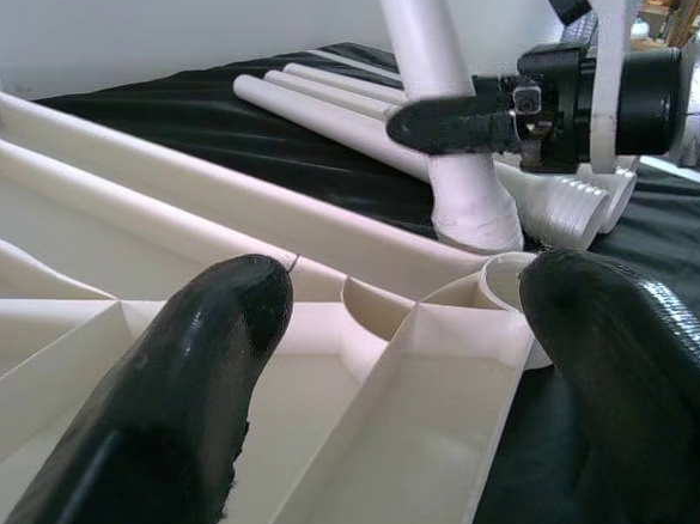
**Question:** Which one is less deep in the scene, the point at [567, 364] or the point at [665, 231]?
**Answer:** The point at [567, 364].

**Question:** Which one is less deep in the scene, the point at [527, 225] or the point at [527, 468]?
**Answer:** The point at [527, 468].

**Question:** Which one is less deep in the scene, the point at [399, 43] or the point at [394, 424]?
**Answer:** The point at [394, 424].

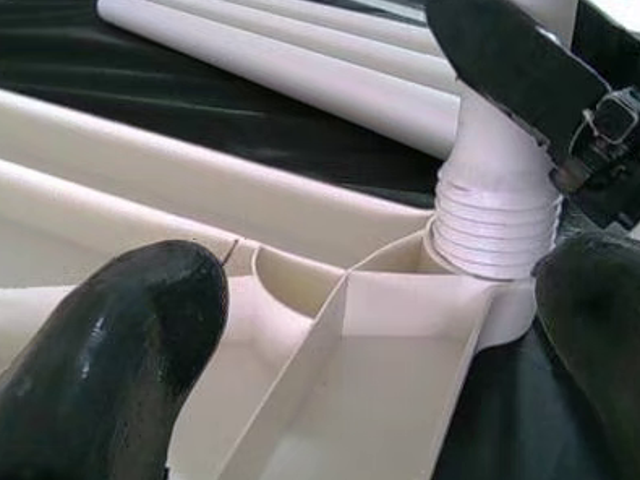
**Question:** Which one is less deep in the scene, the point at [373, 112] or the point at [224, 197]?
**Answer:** The point at [224, 197].

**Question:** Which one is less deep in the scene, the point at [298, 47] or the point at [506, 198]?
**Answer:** The point at [506, 198].

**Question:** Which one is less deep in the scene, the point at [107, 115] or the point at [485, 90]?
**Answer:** The point at [485, 90].

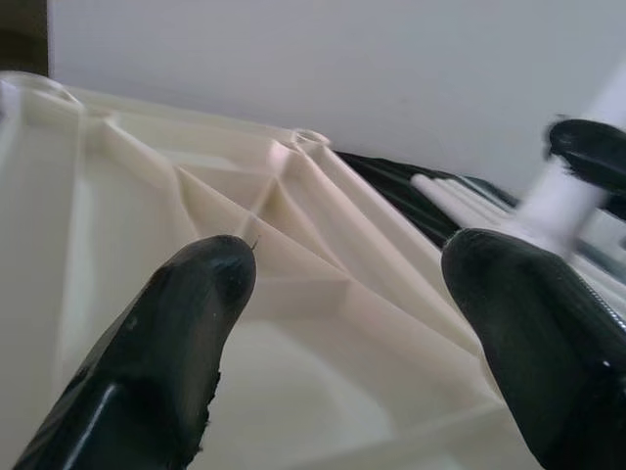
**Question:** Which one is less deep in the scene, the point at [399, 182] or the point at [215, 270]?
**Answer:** The point at [215, 270].

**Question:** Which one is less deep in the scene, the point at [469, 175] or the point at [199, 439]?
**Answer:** The point at [199, 439].

